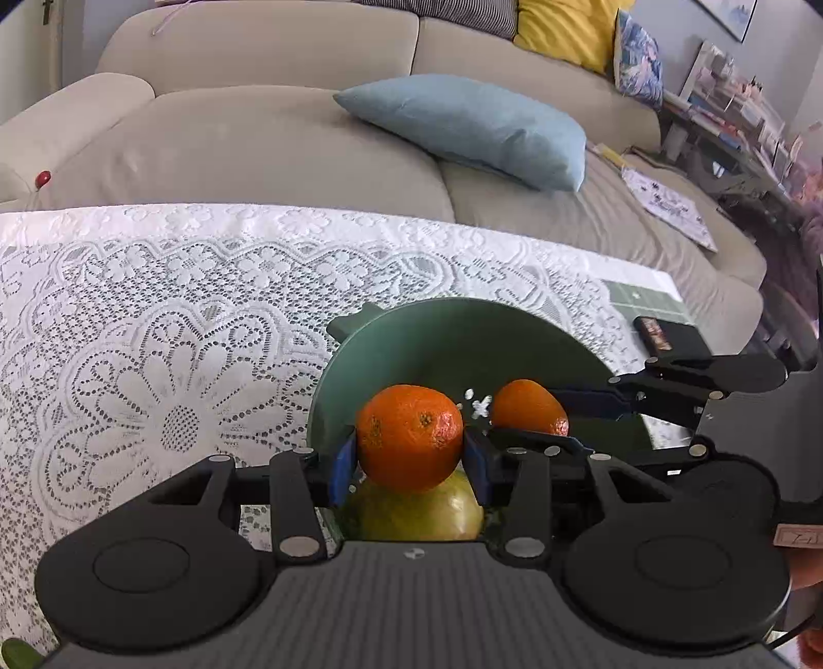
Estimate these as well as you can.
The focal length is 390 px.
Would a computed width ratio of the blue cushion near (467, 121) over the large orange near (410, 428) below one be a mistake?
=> yes
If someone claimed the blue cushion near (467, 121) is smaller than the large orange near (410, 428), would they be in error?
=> yes
